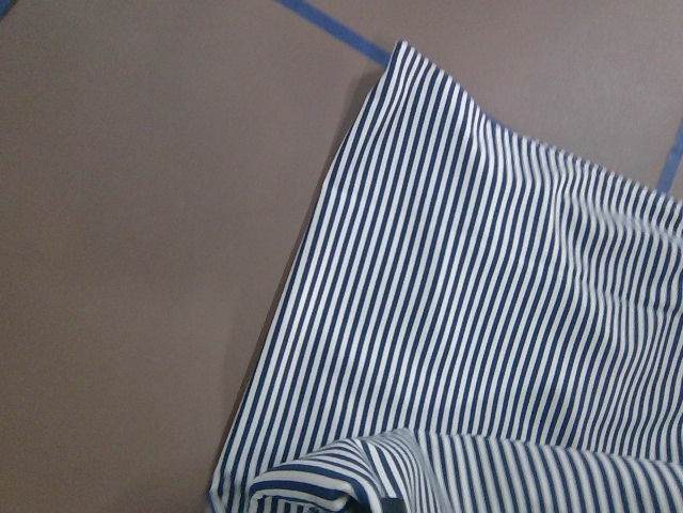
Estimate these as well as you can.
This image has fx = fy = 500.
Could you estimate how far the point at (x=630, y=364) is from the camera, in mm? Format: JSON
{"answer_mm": 290}
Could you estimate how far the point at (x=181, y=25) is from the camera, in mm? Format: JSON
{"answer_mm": 291}
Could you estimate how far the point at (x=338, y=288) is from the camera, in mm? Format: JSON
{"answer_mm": 274}
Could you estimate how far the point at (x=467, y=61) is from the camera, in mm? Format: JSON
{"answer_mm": 316}
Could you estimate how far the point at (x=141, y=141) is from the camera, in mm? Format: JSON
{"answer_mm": 274}
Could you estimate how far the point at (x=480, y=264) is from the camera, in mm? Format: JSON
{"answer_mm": 289}
